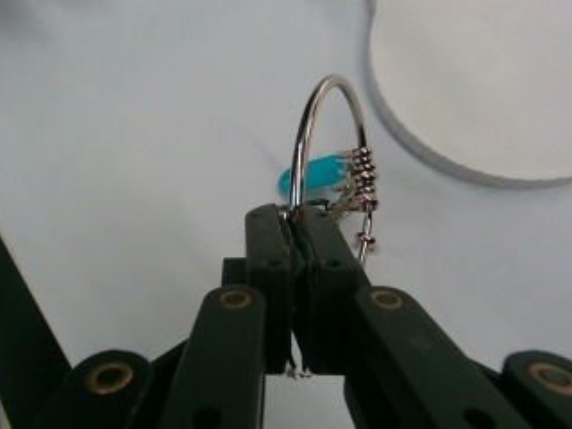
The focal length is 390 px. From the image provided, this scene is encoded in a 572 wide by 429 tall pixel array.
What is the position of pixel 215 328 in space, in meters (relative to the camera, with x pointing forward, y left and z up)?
(0.064, 0.012, -0.019)

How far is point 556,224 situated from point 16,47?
0.385 m

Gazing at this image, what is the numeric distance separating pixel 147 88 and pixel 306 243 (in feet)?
0.726

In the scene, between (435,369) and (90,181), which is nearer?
(435,369)

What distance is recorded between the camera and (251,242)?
3.58 inches

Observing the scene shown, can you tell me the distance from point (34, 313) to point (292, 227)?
309mm

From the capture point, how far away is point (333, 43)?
0.262 meters

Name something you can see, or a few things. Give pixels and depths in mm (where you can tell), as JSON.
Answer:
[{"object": "metal key ring", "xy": [302, 149]}, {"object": "blue tag", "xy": [317, 176], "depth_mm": 229}]

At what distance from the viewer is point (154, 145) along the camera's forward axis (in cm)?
25.6

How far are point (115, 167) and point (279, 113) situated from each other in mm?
116

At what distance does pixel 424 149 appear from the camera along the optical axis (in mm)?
234

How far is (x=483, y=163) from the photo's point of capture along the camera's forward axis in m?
0.227

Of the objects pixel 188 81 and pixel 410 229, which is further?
pixel 188 81

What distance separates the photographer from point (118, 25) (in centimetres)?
27.7

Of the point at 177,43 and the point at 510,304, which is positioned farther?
the point at 177,43

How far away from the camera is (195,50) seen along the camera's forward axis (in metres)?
0.268

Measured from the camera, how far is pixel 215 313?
0.222 ft

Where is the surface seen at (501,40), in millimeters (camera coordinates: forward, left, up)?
(242, -128, 104)
